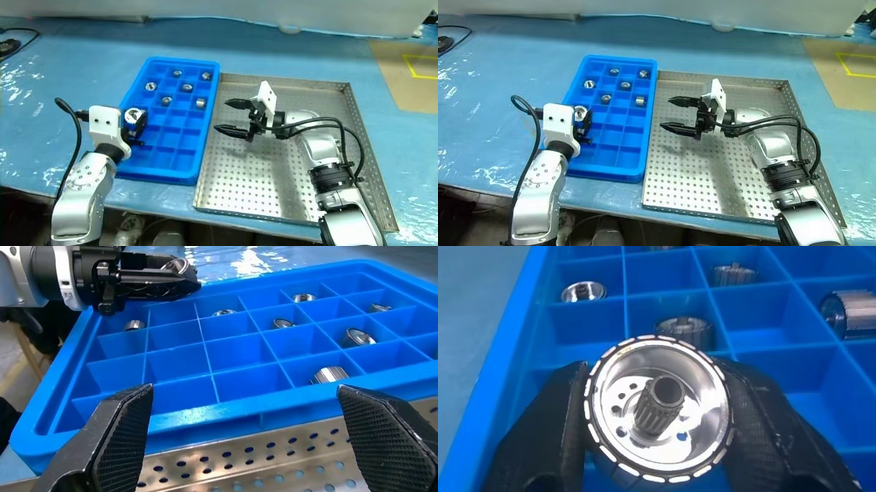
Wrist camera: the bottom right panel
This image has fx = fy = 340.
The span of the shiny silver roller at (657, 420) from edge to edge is 3.5 cm.
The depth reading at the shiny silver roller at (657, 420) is 8.0 cm.
